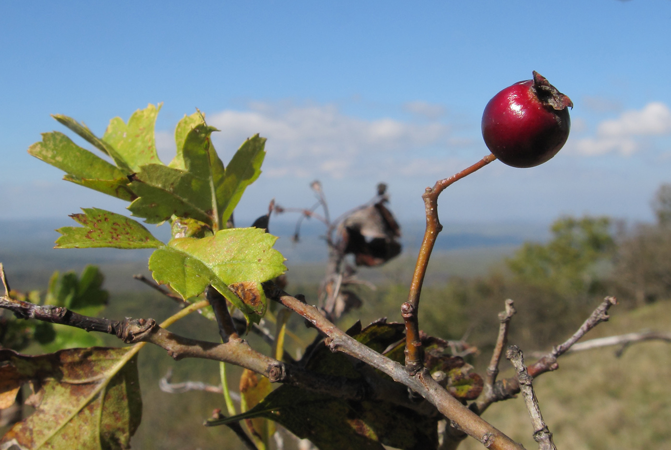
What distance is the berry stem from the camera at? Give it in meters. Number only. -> 0.056
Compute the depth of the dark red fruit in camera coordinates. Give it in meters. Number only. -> 0.057
